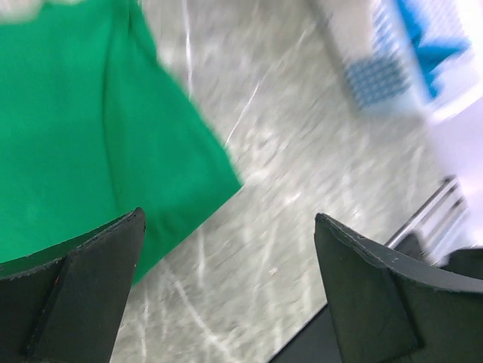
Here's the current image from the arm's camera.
The camera depth at the green cloth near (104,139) is two hundred twenty-three millimetres.
The left/right gap between the gripper fingers and the green cloth measures ninety-eight millimetres left.
